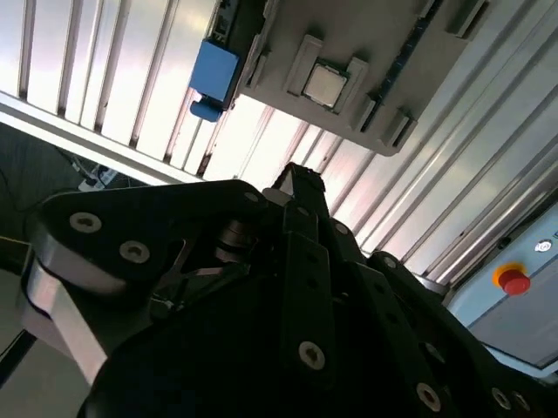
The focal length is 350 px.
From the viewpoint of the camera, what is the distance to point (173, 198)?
0.094 metres

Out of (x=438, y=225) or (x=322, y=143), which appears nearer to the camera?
(x=322, y=143)

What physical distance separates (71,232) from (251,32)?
0.149 meters

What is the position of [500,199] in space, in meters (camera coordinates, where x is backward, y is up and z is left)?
(-0.396, 0.009, -0.259)

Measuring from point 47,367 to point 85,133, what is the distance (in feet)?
4.907

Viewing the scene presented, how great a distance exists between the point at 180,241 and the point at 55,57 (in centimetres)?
35.1

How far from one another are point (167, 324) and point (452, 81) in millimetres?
358

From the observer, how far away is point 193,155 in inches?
15.24

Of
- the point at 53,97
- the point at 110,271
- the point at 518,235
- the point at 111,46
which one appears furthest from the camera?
the point at 518,235

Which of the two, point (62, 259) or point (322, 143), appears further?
point (322, 143)

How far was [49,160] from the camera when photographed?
4.351 ft

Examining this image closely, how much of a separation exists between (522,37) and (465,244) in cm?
23.4

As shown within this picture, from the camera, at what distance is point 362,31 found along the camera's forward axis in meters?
0.307

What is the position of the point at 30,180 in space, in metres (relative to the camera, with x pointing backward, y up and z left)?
(-1.370, 0.107, 0.987)

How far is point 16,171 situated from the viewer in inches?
53.15

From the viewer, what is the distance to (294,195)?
138 millimetres

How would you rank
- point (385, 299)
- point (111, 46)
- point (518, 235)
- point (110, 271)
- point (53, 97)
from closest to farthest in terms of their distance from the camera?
1. point (110, 271)
2. point (385, 299)
3. point (111, 46)
4. point (53, 97)
5. point (518, 235)

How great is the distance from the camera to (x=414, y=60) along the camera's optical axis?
316 mm

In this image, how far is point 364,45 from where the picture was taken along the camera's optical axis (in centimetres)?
31.2

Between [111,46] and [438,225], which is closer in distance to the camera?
[111,46]

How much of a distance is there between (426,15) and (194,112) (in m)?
0.220

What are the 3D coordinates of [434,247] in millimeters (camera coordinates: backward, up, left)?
(-437, -51, -200)

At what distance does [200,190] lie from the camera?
103 millimetres
